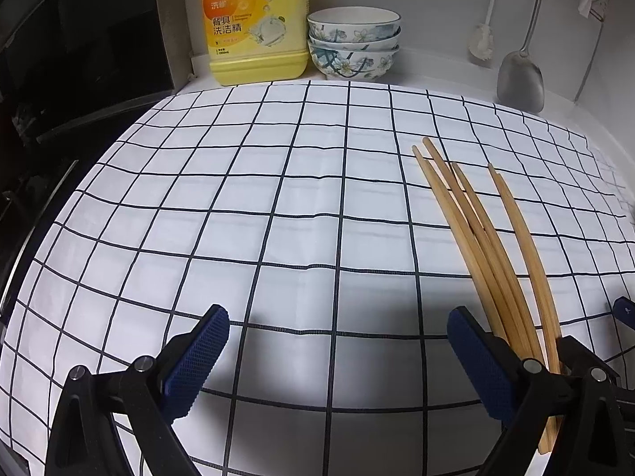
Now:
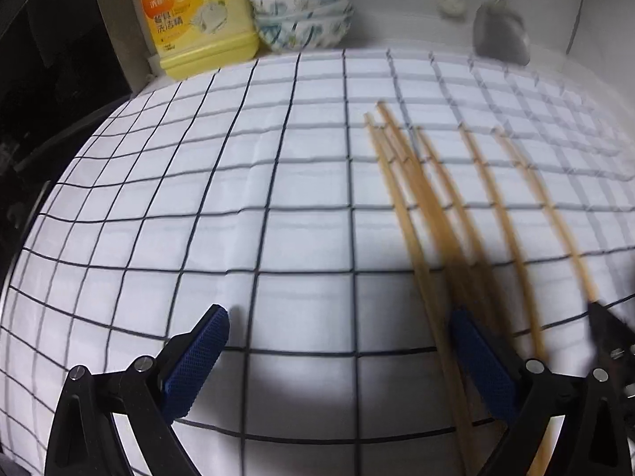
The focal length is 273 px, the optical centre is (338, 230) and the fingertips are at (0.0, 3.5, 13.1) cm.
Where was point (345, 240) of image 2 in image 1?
[407, 248]
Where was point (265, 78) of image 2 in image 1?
[319, 99]
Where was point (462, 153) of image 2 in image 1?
[491, 186]
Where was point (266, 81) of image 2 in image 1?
[321, 102]
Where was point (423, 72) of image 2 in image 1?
[456, 113]
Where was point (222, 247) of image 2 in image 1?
[301, 245]
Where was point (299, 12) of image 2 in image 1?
[356, 43]
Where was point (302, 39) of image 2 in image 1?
[354, 68]
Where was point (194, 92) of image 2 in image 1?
[248, 100]
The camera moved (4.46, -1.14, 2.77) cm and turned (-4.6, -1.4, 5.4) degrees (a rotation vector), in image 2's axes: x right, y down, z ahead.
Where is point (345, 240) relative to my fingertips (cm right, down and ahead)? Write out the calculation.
Same point in image 1: (407, 248)
Lens distortion: small
Without the rotation = (407, 248) rotated by (4.6, 1.4, -5.4) degrees = (414, 219)
Shift in x = 414 − 345 = 69 px
Pixels from centre = 414 − 338 = 76 px
Depth = (focal length × move right − pixels from centre × move ahead) ÷ shift = (273 × 4.46 − 76 × 2.77) ÷ 69 = (1217.58 − 210.52) ÷ 69 = 1007.06 ÷ 69 = 14.6 cm
Right of the camera = (x − centre x) × depth ÷ focal length = (345 − 338) × 14.6 ÷ 273 = 0.4 cm
Down from the camera = (y − centre y) × depth ÷ focal length = (240 − 230) × 14.6 ÷ 273 = 0.5 cm
From the fingertips = (right, down, depth) − fingertips = (0.4, 0.5, 14.6) − (0.0, 3.5, 13.1) = (0.4, -3.0, 1.5) cm
Between the fingers? no
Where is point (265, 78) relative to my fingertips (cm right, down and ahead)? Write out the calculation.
Same point in image 1: (319, 99)
Lens distortion: too large to triangulate
Depth by eye ≈ 23.4 cm
Right of the camera ≈ -7.3 cm
Down from the camera ≈ -15.1 cm
From the fingertips = (right, down, depth) − fingertips = (-7.3, -15.1, 23.4) − (0.0, 3.5, 13.1) = (-7.3, -18.6, 10.3) cm
Between the fingers? no
